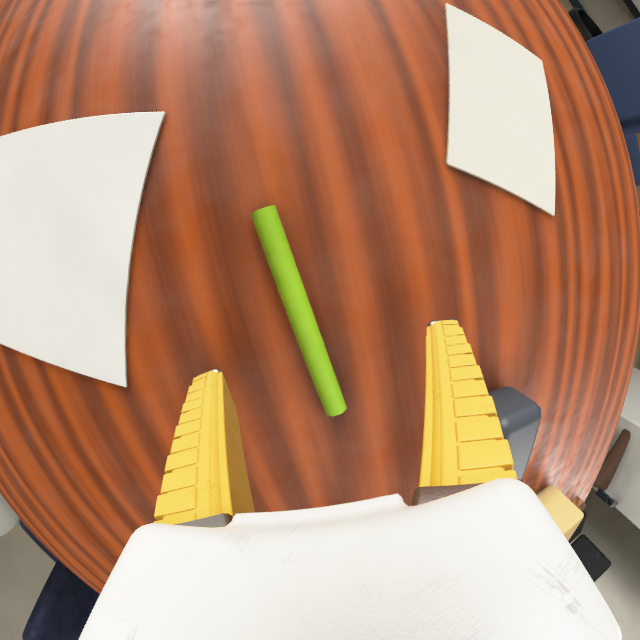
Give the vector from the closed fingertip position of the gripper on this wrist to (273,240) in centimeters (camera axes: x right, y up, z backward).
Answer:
(-3.0, 7.3, 1.0)

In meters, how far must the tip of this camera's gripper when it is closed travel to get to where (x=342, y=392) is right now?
0.043

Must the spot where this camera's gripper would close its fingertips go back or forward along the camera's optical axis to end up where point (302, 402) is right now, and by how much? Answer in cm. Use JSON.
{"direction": "forward", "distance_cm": 3.2}

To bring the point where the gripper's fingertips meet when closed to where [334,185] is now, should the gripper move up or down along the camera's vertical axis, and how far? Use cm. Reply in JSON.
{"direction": "up", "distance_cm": 11.4}

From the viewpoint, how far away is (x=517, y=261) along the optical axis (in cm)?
19.7

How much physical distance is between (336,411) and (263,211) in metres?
0.135

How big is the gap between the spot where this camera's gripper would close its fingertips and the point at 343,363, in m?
0.032

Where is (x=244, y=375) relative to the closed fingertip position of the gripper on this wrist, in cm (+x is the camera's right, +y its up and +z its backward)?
(-5.5, -1.0, -2.2)

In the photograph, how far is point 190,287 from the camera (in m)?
0.170

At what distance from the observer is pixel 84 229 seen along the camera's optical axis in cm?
14.6

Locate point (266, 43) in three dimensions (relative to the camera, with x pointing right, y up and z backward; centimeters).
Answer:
(-3.9, 20.0, -13.5)

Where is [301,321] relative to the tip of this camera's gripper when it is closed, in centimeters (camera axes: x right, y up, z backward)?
(-1.5, 2.7, -0.3)

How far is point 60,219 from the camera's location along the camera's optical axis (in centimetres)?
14.0

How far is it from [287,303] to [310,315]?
0.016 meters

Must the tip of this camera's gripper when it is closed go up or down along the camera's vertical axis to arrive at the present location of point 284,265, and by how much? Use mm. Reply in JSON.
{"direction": "up", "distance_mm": 59}

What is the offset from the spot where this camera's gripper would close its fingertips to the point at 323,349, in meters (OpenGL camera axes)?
(-0.002, 0.010, -0.011)

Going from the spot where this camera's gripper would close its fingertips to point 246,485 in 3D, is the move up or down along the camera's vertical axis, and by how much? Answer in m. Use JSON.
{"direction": "down", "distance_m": 0.035}

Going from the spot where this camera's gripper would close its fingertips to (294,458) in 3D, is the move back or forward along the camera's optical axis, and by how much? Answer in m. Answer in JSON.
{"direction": "forward", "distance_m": 0.043}

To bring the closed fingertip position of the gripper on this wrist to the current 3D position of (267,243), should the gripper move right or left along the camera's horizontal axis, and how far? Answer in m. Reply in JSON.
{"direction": "left", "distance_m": 0.034}
